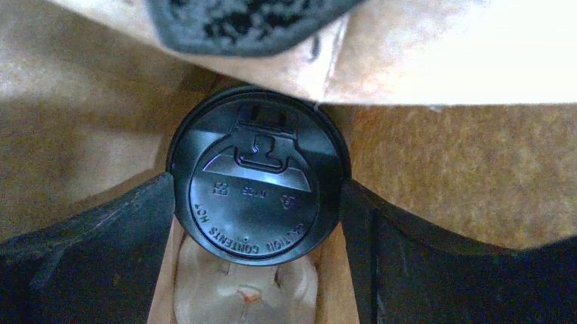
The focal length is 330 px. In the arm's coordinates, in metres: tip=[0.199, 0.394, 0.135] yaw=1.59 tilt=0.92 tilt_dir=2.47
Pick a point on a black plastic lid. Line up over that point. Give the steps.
Black plastic lid: at (259, 163)
Going straight down, the gripper lands at: (256, 179)
Gap right in the picture ~ -0.002 m
Gap up in the picture ~ 0.010 m
Picture right, in the arm's axes = (cos(yaw), sin(yaw)) = (cos(1.59), sin(1.59)) = (-0.019, 1.000)
Picture up, in the arm's axes = (-sin(yaw), cos(yaw)) = (-1.000, -0.019)
Move = gap right * picture right + gap up * picture up = -0.002 * (-0.019, 1.000) + 0.010 * (-1.000, -0.019) = (-0.010, -0.002) m
Target = tip + move = (0.199, 0.394) + (-0.010, -0.002) = (0.189, 0.392) m
Length of the move = sqrt((-0.010)**2 + (-0.002)**2) = 0.010 m
Lined up to begin with (within 0.02 m)? 0.010 < 0.02, so yes
